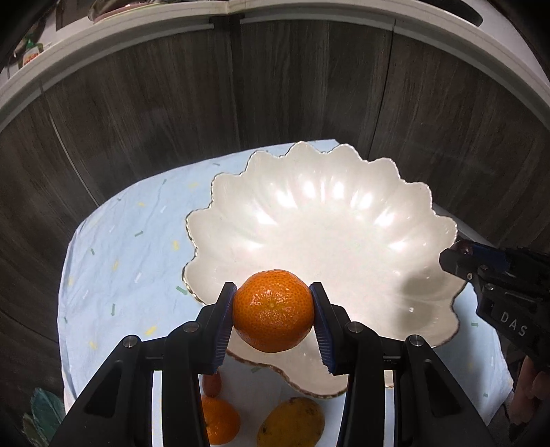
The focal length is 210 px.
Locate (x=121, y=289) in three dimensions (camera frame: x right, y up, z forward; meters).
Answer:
(-0.186, -0.069, 0.206)

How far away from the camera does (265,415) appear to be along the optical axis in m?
0.14

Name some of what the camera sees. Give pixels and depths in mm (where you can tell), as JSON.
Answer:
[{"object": "small red fruit", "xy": [211, 383], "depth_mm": 146}, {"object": "pale blue cloth", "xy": [130, 247], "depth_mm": 244}, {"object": "orange", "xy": [273, 311], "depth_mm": 89}, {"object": "white scalloped bowl", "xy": [320, 219], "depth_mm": 263}, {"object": "mango", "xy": [292, 426]}]

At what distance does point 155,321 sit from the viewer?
0.614 ft

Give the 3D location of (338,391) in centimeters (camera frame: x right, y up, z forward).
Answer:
(4.1, -9.7, 9.9)

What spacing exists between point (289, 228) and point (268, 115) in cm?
37.0

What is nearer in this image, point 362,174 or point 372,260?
point 372,260

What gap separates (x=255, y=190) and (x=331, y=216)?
0.10 meters

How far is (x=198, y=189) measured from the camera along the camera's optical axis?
0.31 m

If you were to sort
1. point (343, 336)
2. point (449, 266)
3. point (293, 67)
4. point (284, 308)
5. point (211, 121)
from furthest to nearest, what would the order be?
point (211, 121), point (293, 67), point (449, 266), point (284, 308), point (343, 336)

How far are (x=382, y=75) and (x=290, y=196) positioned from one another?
28.8cm

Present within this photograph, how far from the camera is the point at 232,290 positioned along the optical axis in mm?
104

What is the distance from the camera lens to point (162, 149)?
1.344 ft

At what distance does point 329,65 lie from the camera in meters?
0.30

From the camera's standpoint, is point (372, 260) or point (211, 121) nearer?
point (372, 260)

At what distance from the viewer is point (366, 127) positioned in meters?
0.35

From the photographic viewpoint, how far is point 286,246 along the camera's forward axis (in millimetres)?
242

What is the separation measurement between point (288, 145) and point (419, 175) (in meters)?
0.28
